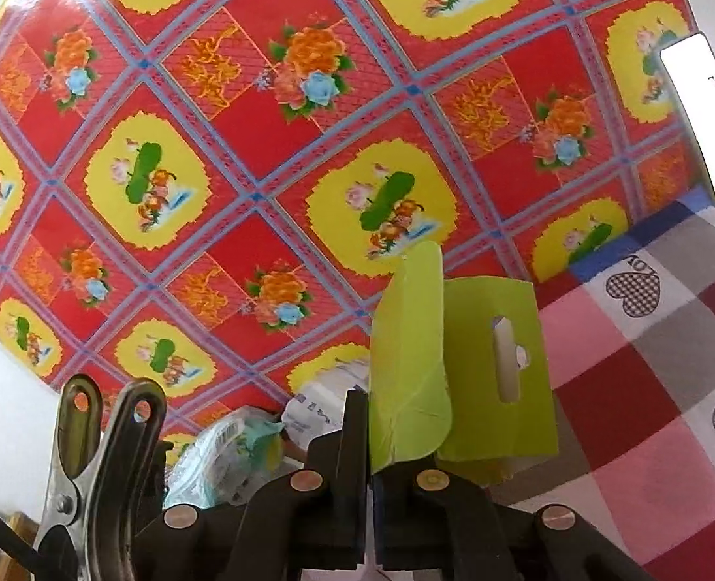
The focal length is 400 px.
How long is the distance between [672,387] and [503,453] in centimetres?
21.8

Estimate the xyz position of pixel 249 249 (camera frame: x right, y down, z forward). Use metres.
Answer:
(-0.095, -0.037, 0.345)

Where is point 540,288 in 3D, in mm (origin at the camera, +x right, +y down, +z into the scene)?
(176, -2, 360)

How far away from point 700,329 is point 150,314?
1.641ft

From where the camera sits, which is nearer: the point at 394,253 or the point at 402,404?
the point at 402,404

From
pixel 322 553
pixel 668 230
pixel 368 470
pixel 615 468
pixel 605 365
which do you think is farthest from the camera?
pixel 668 230

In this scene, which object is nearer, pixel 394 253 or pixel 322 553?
pixel 322 553

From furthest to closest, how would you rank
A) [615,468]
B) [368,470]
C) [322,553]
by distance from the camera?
[615,468]
[368,470]
[322,553]

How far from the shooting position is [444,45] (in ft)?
0.823

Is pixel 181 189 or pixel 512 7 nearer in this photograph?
pixel 512 7

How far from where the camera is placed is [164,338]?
398 millimetres

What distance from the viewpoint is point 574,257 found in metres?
0.360

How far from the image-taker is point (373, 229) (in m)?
0.339

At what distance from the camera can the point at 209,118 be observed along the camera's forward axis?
0.910 feet

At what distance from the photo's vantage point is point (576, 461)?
23.2cm

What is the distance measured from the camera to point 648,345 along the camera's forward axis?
0.249 m

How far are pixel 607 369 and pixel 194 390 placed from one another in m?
0.435

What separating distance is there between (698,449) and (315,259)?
339mm

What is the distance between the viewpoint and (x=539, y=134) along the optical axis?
0.953 feet

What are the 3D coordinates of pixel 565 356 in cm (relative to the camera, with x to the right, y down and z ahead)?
(17.0, 5.3, 29.7)

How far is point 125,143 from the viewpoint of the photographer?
11.08 inches

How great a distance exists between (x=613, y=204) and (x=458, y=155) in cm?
16.8

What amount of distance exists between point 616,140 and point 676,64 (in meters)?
0.100
